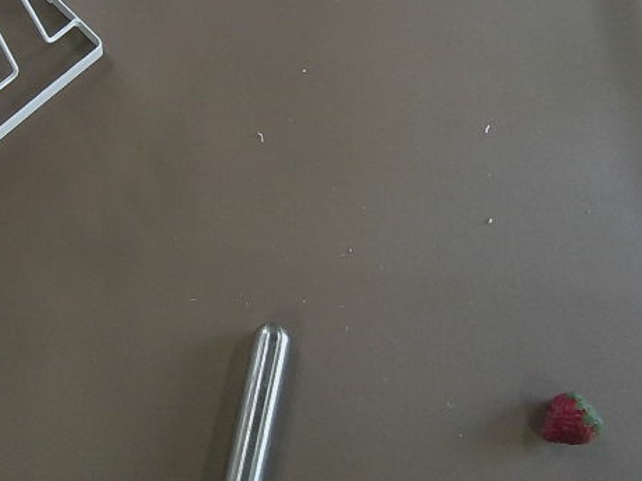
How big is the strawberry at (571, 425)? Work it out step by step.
Actual span ~ 3.3 cm
Endpoints: (567, 444), (580, 395)
Apparent span = sqrt((580 - 567)**2 + (444 - 395)**2) = 51 px
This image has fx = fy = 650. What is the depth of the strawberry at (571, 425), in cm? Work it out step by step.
Distance = focal length * actual span / apparent span = 650 * 3.3 / 51 = 42.1 cm
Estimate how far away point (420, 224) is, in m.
0.463
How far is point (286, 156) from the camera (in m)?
0.463
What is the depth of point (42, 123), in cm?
44.4
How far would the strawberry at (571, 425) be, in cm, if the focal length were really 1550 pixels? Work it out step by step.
Distance = focal length * actual span / apparent span = 1550 * 3.3 / 51 = 100.3 cm
